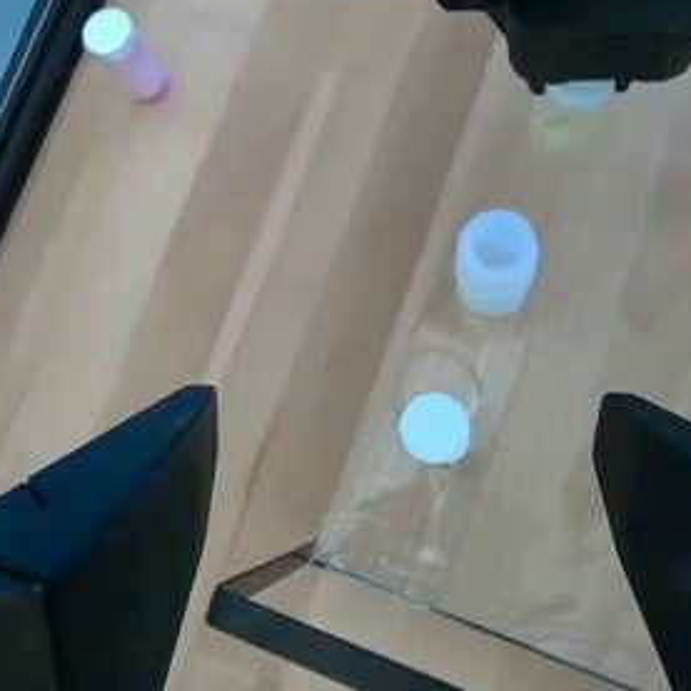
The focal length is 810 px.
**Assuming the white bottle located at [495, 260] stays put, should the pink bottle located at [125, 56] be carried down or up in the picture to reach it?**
down

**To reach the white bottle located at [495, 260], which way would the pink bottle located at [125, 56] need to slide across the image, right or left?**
right

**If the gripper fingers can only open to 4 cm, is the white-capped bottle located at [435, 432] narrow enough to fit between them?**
Yes

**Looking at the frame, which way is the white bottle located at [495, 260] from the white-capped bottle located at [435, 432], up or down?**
up

